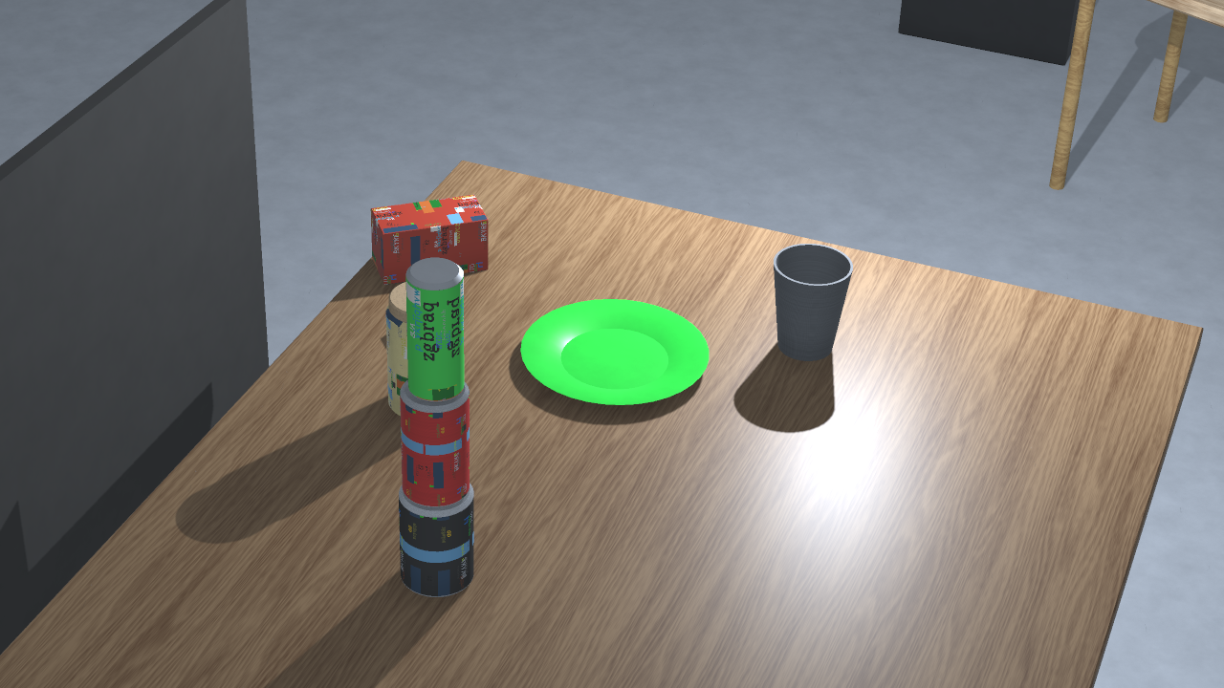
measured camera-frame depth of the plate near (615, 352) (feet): 8.5
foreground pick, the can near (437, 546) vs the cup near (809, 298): can
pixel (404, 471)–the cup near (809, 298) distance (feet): 2.0
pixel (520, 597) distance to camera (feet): 7.3
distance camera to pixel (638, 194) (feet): 13.6
